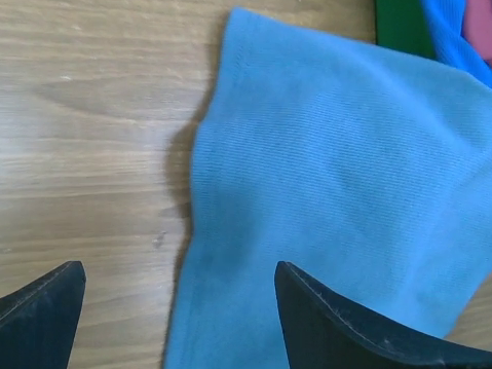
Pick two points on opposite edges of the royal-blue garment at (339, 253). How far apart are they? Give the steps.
Physical span: about 17.9 cm
Edge pixels: (194, 233), (487, 274)
Span in pixels = sqrt((487 - 194)^2 + (274 - 233)^2) = 296 px
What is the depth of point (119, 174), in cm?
22.9
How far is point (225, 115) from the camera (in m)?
0.223
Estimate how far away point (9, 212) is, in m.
0.210
